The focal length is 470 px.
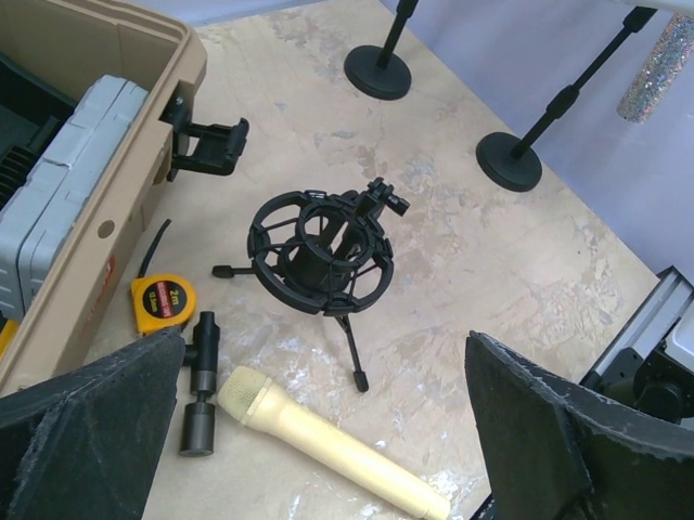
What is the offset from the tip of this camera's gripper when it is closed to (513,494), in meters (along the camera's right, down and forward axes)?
(0.045, 0.028, -0.043)

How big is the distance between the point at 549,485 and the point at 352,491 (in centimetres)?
38.1

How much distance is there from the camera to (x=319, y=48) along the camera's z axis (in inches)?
28.77

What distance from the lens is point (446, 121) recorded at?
2.412 ft

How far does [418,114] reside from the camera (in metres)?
0.724

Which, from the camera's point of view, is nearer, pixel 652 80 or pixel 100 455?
pixel 100 455

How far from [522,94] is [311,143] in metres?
0.377

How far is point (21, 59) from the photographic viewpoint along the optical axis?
433 millimetres

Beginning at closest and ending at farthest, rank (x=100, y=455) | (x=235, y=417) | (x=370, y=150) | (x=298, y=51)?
(x=100, y=455) → (x=235, y=417) → (x=370, y=150) → (x=298, y=51)

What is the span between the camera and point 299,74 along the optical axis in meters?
0.689

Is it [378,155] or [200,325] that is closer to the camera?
[200,325]

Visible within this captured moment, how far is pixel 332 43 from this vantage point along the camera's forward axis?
29.42 inches

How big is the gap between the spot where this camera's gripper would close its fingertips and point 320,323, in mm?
355

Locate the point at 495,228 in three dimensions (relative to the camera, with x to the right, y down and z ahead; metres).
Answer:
(0.207, -0.045, 0.652)

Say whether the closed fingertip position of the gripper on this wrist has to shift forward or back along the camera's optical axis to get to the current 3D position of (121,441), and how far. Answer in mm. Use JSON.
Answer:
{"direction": "back", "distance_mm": 44}

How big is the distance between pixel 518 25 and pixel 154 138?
0.619 meters

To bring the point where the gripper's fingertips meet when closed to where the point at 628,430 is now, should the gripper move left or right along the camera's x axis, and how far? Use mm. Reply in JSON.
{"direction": "right", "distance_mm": 52}

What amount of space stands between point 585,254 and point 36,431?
28.70 inches

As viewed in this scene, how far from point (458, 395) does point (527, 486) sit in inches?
16.95

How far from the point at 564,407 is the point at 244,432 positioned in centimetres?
38.6

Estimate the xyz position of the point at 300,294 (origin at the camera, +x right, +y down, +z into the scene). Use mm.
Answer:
(-29, 22, 296)

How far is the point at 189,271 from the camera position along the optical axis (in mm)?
485

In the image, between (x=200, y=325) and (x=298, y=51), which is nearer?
(x=200, y=325)

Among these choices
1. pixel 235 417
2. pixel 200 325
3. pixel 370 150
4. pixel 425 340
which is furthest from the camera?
pixel 370 150

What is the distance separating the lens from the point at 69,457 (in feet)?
0.277

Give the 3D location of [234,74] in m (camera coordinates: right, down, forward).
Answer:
(-0.157, -0.258, 0.648)

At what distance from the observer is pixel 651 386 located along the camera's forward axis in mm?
451
